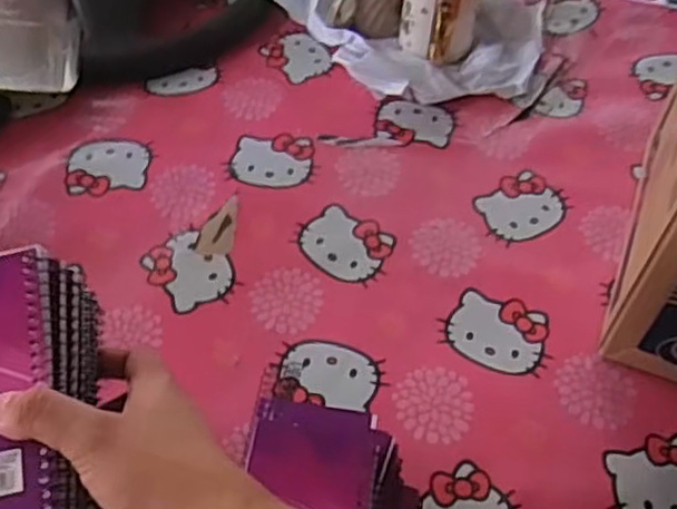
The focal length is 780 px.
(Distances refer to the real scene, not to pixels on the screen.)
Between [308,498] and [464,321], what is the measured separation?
24.4 cm

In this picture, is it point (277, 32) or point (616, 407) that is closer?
point (616, 407)

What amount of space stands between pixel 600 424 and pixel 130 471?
1.345 ft

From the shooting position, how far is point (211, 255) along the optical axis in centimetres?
68.8

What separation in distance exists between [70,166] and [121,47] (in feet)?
0.546

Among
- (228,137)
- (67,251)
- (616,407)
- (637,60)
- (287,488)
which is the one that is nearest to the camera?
(287,488)

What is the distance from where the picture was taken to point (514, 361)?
2.098 feet

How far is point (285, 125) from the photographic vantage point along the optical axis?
0.791 m

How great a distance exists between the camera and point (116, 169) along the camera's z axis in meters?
0.745

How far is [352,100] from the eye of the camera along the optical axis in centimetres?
81.6

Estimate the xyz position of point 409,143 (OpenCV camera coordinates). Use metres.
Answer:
(0.069, -0.109, 0.783)

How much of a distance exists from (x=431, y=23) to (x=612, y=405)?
1.392 ft

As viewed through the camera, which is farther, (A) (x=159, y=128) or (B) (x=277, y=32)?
(B) (x=277, y=32)

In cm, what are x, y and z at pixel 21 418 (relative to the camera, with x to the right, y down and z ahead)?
(-13.5, 7.0, 32.1)

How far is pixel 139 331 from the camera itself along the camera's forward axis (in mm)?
634

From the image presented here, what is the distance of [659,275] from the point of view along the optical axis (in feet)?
1.834

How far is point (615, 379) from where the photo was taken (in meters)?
0.632

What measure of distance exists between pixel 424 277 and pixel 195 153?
0.259 meters

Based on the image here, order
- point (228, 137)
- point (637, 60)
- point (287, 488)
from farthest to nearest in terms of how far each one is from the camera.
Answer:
point (637, 60), point (228, 137), point (287, 488)

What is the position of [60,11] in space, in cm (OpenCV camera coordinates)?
(-31.4, -27.4, 87.6)

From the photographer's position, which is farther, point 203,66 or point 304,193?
point 203,66

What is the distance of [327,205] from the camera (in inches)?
28.74

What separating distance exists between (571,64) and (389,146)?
23.8 centimetres
